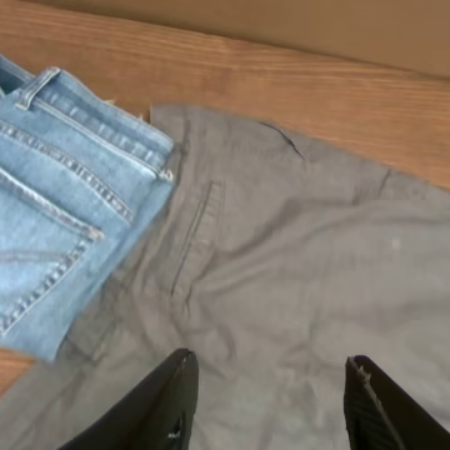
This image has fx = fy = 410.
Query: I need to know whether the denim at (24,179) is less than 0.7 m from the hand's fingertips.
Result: Yes.
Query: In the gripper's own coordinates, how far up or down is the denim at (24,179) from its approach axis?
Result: 0.057 m down.
